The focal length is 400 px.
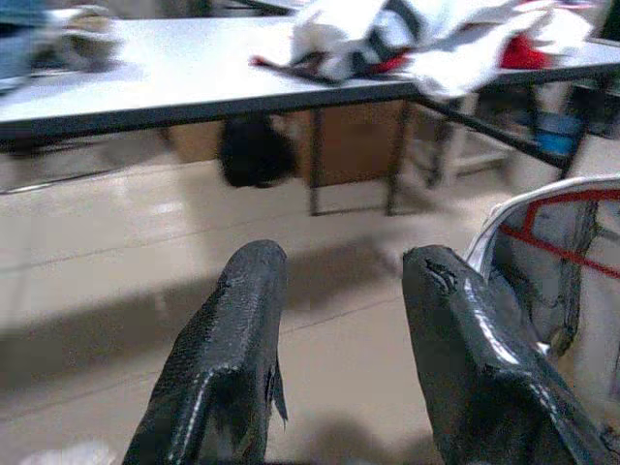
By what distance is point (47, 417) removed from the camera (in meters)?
0.812

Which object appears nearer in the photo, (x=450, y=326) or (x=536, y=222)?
(x=450, y=326)

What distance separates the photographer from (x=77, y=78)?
46.1cm

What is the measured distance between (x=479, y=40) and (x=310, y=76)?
235 millimetres

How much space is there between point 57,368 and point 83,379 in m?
0.072

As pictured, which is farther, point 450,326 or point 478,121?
point 478,121

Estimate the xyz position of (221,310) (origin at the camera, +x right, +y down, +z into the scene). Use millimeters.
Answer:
(-15, 13, 67)

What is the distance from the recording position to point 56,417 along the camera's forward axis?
2.666 feet

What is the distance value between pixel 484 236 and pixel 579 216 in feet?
0.232

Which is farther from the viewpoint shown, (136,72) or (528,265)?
(136,72)

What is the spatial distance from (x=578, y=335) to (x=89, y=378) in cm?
93.7

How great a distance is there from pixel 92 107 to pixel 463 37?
0.469m

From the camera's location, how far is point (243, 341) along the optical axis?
0.199 ft

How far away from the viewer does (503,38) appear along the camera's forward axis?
52.9cm

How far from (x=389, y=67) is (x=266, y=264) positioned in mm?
494

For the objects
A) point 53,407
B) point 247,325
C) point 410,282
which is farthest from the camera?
point 53,407

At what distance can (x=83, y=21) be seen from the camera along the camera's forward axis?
1.445 ft

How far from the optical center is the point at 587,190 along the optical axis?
28.3 centimetres

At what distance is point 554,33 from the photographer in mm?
567

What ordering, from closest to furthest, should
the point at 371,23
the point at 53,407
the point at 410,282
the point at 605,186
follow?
the point at 410,282 → the point at 605,186 → the point at 371,23 → the point at 53,407

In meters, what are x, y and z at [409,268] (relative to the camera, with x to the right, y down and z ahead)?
(0.023, 0.008, 0.091)

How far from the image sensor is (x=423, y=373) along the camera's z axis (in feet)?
0.265

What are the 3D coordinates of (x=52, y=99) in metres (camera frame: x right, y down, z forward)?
(-0.270, -0.142, 0.407)
